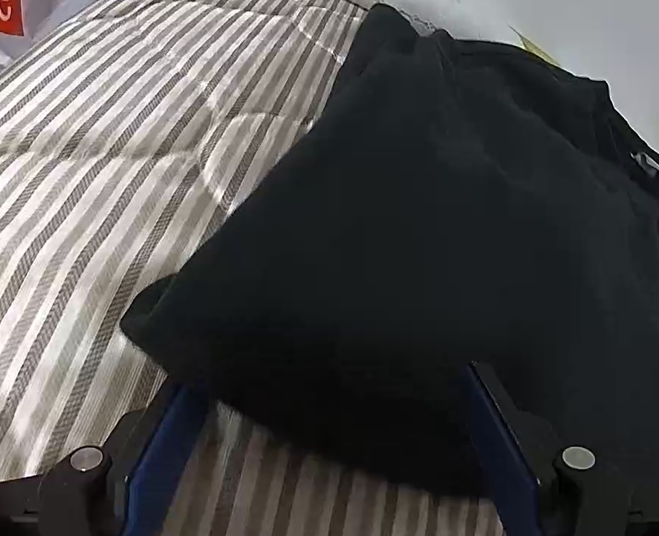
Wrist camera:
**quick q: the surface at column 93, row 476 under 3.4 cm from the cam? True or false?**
False.

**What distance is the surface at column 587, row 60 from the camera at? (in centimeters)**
37.1 cm.

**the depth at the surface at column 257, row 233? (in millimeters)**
134 mm.

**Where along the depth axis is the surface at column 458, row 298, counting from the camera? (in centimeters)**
15.2 cm.

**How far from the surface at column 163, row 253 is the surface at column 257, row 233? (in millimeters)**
33 mm.

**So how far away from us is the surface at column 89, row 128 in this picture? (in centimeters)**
15.2 cm.

